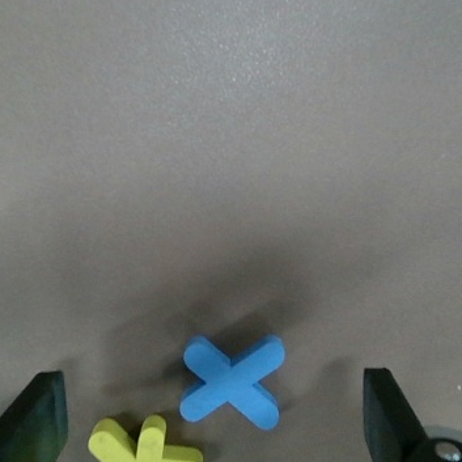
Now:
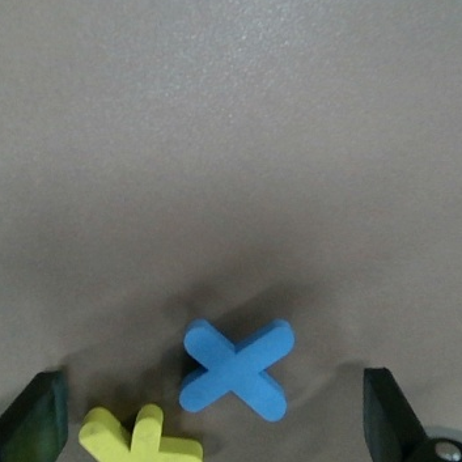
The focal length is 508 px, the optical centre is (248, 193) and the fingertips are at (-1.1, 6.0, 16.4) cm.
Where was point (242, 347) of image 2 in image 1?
[237, 361]
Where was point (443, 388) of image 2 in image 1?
[439, 388]
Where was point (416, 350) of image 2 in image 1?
[412, 352]
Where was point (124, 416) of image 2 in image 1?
[131, 426]
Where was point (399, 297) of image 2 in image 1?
[396, 302]
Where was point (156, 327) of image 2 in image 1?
[158, 343]
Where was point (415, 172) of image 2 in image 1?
[412, 181]
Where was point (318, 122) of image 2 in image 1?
[319, 132]
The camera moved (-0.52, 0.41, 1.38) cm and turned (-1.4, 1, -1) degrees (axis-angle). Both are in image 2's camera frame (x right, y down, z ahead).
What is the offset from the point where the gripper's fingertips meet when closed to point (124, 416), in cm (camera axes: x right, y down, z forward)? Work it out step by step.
Match in image 1: (131, 426)
Lens distortion: small
With the camera's turn undone = (131, 426) rotated by (1.4, -1, 1) degrees = (119, 410)
Parallax in y = 410 − 416 = -6 px, too small to triangulate
Depth by eye ≈ 15.1 cm
Right of the camera = (x − centre x) × depth / focal length = (124 − 248) × 15.1 / 508 = -3.7 cm
Down from the camera = (y − centre y) × depth / focal length = (416 − 193) × 15.1 / 508 = 6.6 cm
From the fingertips = (right, down, depth) − fingertips = (-3.7, 6.6, 15.1) − (-1.1, 6.0, 16.4) = (-2.6, 0.6, -1.3) cm
Between the fingers? maybe
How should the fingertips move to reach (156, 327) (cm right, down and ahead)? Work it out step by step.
Match in image 1: (158, 343)
Lens distortion: small
With the camera's turn undone = (158, 343) rotated by (1.4, -1, 1) degrees = (147, 328)
Parallax in x = 147 − 156 = -9 px, too small to triangulate
Depth by eye ≈ 14.8 cm
Right of the camera = (x − centre x) × depth / focal length = (156 − 248) × 14.8 / 508 = -2.7 cm
Down from the camera = (y − centre y) × depth / focal length = (327 − 193) × 14.8 / 508 = 3.9 cm
From the fingertips = (right, down, depth) − fingertips = (-2.7, 3.9, 14.8) − (-1.1, 6.0, 16.4) = (-1.6, -2.1, -1.6) cm
Between the fingers? no
